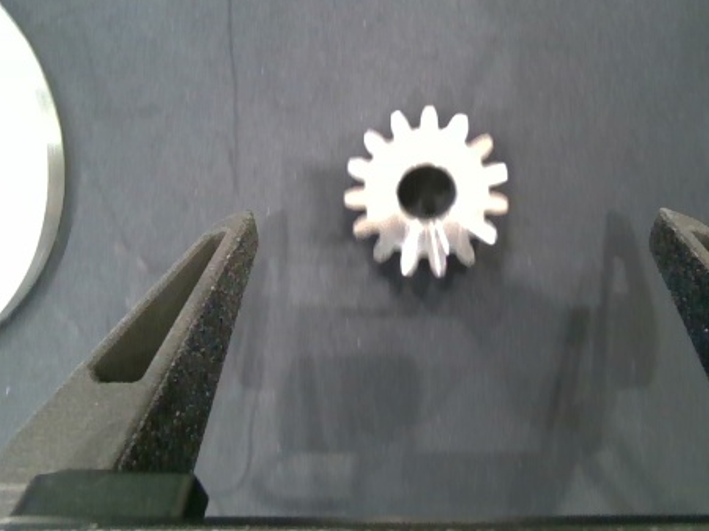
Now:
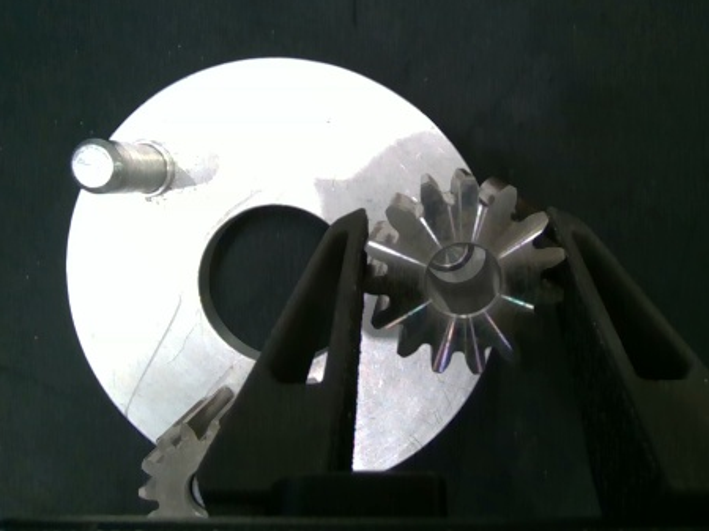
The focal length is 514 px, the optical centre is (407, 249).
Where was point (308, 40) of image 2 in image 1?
out of view
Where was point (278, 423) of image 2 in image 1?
on the gripper
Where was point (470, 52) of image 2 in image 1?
out of view
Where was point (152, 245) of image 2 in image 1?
out of view
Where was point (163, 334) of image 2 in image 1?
out of view
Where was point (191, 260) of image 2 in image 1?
out of view
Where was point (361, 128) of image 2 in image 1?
out of view
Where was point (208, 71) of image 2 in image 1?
out of view
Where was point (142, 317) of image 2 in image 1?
out of view
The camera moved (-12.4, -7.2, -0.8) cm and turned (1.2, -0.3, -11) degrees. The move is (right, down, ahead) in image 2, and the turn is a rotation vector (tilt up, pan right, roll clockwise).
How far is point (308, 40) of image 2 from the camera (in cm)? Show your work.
In image 1: out of view, so can't triangulate
Estimated depth ≈ 15.6 cm
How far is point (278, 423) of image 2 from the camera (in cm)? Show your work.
In image 1: it moves with the camera, so can't triangulate
Estimated depth ≈ 7.0 cm
